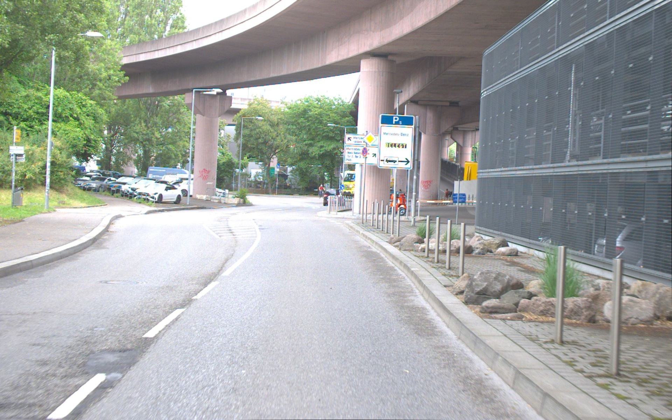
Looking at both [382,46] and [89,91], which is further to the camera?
[89,91]

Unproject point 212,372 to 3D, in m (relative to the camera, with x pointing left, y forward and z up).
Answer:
(1.02, 10.09, -1.40)

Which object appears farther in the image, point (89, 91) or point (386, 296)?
point (89, 91)

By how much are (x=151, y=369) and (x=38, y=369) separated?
0.95m

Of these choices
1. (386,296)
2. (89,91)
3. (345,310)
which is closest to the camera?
(345,310)

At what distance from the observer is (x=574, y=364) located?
9974 mm

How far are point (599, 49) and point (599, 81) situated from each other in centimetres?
66

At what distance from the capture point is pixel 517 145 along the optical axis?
33.8 meters

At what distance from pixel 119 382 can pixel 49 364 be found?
1266 mm

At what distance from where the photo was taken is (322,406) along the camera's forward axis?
8.71 meters

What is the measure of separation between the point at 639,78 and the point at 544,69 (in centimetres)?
926

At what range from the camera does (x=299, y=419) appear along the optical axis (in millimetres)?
8087

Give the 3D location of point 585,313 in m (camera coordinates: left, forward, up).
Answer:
(-2.81, 13.40, -1.20)

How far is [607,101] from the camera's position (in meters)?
23.2

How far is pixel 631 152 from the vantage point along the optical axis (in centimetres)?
2103

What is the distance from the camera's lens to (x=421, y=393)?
933cm

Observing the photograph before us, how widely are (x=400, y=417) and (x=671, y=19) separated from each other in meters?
12.7

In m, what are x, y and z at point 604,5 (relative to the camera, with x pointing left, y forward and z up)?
(-5.38, 23.80, 3.95)

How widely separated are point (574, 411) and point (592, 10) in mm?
18191

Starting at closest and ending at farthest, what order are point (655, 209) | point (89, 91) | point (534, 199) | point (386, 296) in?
point (386, 296)
point (655, 209)
point (534, 199)
point (89, 91)

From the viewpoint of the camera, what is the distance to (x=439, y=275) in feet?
65.7

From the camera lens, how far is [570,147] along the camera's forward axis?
26549 millimetres

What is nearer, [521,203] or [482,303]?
[482,303]
